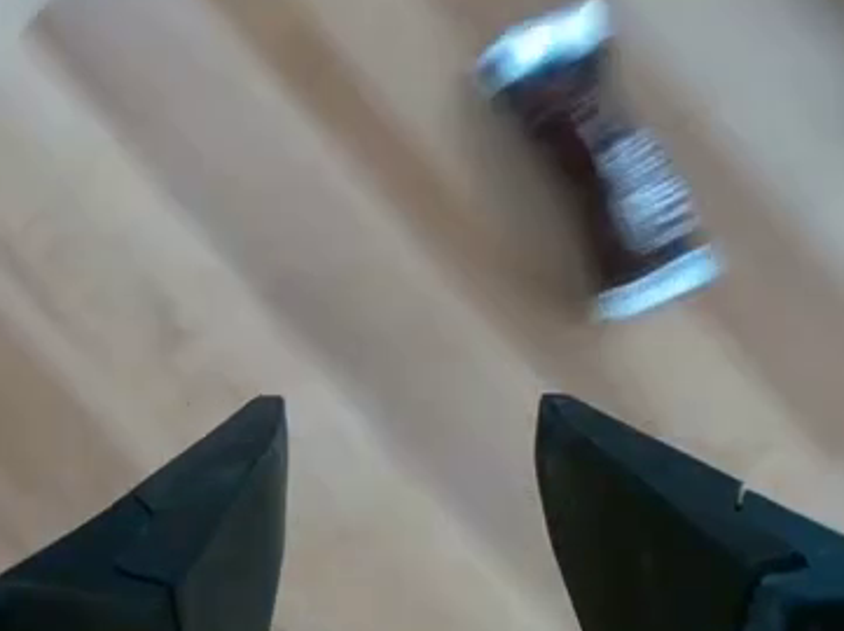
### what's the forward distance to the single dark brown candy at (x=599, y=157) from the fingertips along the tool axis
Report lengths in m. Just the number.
0.101

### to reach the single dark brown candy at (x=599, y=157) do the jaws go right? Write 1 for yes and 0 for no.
1

